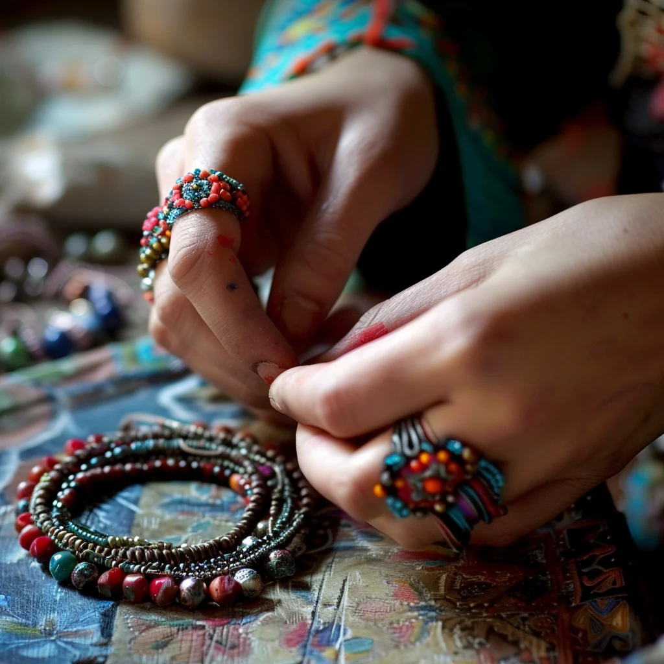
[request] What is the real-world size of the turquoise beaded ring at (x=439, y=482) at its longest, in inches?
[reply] 1.1
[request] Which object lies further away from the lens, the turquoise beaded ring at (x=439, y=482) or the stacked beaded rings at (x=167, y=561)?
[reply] stacked beaded rings
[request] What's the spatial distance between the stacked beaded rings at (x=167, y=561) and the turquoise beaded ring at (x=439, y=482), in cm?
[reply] 8.3
